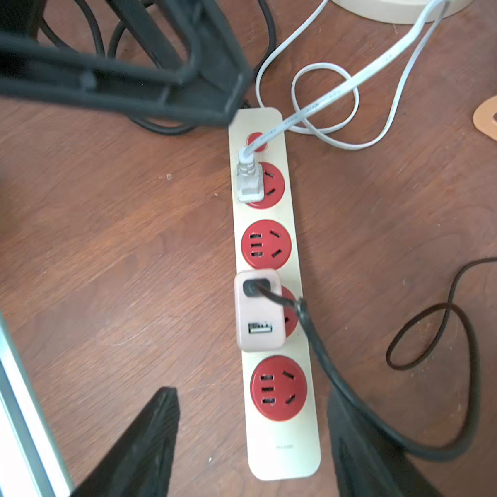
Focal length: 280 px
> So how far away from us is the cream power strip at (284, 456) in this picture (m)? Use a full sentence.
Looking through the camera, the cream power strip at (284, 456) is about 0.172 m away.
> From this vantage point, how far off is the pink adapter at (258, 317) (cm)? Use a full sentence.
The camera is separated from the pink adapter at (258, 317) by 14.6 cm.
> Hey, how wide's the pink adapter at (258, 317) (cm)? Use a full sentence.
The width across the pink adapter at (258, 317) works out to 2.6 cm.
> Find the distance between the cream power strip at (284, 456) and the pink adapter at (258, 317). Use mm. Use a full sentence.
A straight line from the cream power strip at (284, 456) to the pink adapter at (258, 317) would be 91 mm long.
